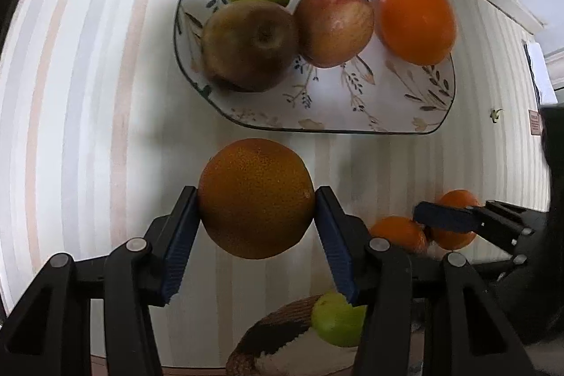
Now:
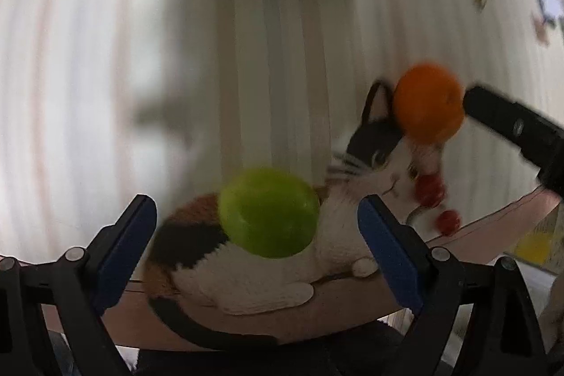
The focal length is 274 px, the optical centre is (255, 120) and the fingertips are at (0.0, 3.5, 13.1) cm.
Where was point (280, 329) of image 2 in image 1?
out of view
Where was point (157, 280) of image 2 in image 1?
[240, 365]
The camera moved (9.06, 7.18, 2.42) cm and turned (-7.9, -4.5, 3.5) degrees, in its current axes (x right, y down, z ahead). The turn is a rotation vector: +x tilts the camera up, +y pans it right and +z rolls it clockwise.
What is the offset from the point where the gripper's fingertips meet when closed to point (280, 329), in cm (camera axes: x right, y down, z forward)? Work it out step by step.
Match in image 1: out of view, so can't triangulate
Depth by eye ≈ 18.7 cm
Right of the camera ≈ 2.1 cm
Down from the camera ≈ 18.3 cm
Offset = (right, down, depth) - fingertips = (2.1, 18.3, 18.7) - (0.0, 3.5, 13.1) = (2.1, 14.8, 5.6) cm
Between the fingers? no
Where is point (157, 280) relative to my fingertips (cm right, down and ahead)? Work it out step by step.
Match in image 1: (240, 365)
Lens distortion: too large to triangulate
Depth by eye ≈ 17.6 cm
Right of the camera ≈ -7.6 cm
Down from the camera ≈ 12.4 cm
Offset = (right, down, depth) - fingertips = (-7.6, 12.4, 17.6) - (0.0, 3.5, 13.1) = (-7.6, 8.9, 4.5) cm
Between the fingers? no
